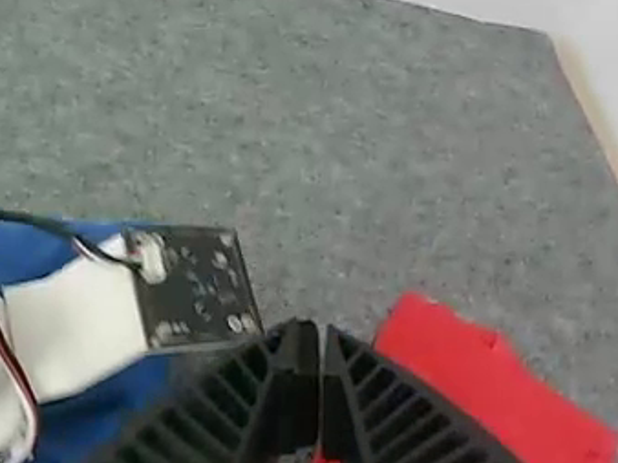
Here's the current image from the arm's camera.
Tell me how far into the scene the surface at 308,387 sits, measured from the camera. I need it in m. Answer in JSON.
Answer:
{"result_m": 0.123}
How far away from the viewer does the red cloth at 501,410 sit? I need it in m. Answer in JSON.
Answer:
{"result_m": 0.419}
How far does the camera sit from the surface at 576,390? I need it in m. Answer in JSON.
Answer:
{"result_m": 0.480}
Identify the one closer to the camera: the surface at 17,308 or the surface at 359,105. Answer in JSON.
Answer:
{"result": "surface at 17,308"}
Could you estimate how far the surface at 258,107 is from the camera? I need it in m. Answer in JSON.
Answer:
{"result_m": 0.512}
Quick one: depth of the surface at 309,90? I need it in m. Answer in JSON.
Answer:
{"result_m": 0.536}
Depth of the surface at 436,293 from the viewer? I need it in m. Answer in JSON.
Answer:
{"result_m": 0.481}
